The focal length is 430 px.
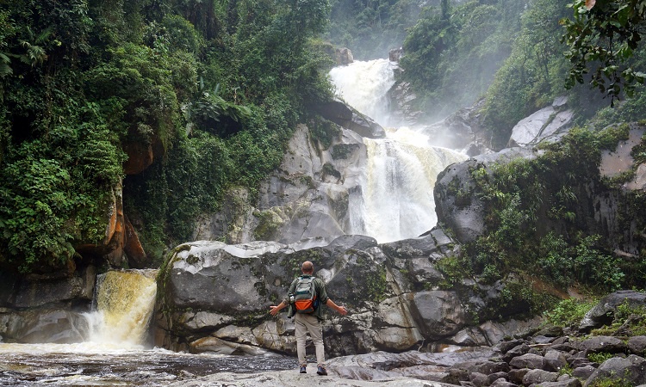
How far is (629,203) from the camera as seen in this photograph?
46.3 ft

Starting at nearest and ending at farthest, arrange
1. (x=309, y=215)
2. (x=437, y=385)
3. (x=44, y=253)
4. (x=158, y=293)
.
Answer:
(x=437, y=385) < (x=44, y=253) < (x=158, y=293) < (x=309, y=215)

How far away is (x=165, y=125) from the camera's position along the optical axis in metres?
13.8

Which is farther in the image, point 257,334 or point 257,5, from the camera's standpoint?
point 257,5

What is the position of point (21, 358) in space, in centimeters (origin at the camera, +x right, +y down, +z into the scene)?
(-558, 305, 787)

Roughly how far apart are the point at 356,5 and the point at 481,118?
30479mm

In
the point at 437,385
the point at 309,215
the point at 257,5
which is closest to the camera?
the point at 437,385

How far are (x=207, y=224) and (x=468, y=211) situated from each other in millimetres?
9929

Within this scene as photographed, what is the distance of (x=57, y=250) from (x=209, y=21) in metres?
16.9

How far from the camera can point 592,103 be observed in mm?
20312

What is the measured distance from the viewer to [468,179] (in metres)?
15.1

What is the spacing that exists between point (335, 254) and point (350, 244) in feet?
2.05

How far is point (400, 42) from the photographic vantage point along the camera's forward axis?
160ft

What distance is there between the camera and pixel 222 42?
23281mm

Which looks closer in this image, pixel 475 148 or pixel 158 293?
pixel 158 293

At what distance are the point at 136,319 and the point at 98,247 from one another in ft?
7.20

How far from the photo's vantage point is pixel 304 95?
2427 centimetres

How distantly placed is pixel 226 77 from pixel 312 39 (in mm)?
12439

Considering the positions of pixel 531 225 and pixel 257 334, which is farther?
pixel 531 225

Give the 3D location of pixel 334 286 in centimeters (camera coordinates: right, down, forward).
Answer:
(34, 270, 1232)

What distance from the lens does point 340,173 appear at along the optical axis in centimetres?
2291

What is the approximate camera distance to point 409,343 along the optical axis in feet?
38.7

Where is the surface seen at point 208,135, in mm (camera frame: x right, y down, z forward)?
(-4903, -2479, 18156)
